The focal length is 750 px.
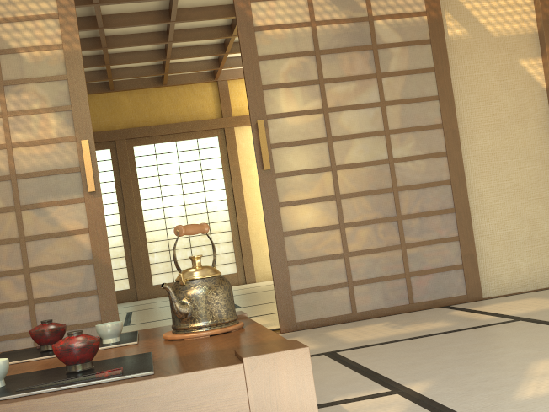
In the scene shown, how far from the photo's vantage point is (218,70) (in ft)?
32.9

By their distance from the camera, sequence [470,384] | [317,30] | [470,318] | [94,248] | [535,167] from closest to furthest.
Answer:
[470,384] → [470,318] → [94,248] → [317,30] → [535,167]

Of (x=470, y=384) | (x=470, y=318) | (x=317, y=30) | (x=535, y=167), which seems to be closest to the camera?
(x=470, y=384)

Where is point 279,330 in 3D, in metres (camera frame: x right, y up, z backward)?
(0.03, -0.79, -4.68)

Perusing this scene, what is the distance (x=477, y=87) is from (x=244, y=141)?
5.99 m

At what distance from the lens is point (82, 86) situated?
14.4ft

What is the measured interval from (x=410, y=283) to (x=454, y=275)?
0.30 metres

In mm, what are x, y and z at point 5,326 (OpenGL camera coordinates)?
(-1529, -685, -4227)

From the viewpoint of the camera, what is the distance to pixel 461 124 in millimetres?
4897

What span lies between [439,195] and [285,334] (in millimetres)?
1326

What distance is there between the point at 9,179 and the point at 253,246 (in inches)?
254

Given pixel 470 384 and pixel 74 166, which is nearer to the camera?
pixel 470 384

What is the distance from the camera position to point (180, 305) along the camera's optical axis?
1.90 metres

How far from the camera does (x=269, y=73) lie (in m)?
4.60

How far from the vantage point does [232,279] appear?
34.4 feet

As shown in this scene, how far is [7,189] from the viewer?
169 inches

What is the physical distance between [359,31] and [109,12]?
3632mm

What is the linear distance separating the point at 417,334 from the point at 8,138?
8.30 ft

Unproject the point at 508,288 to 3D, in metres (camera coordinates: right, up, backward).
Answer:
(1.53, -0.54, -4.88)

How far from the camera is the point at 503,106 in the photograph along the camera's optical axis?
496cm

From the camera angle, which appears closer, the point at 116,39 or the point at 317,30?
the point at 317,30

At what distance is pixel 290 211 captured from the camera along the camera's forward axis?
15.0 feet

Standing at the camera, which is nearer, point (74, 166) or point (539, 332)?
point (539, 332)
